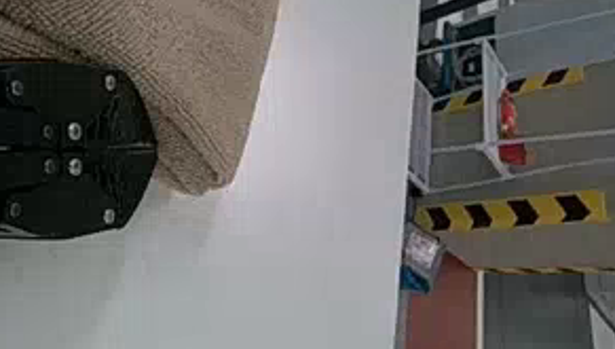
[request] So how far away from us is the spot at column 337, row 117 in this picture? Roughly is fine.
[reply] 37 cm.
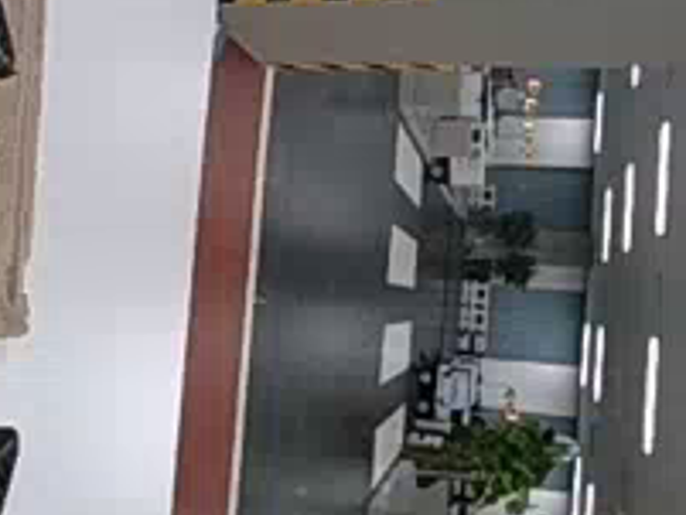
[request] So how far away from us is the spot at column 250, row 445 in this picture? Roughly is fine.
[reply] 350 cm.
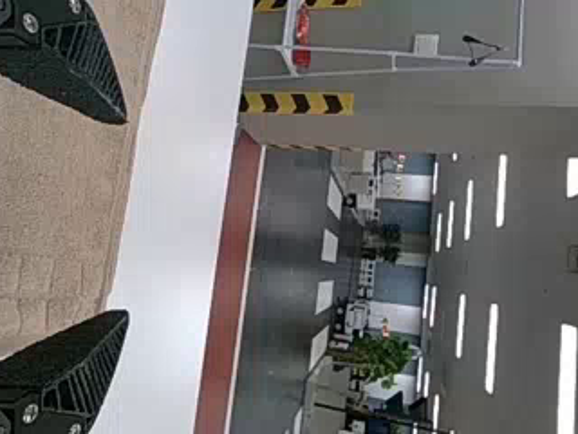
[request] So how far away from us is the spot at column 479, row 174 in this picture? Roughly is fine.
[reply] 790 cm.
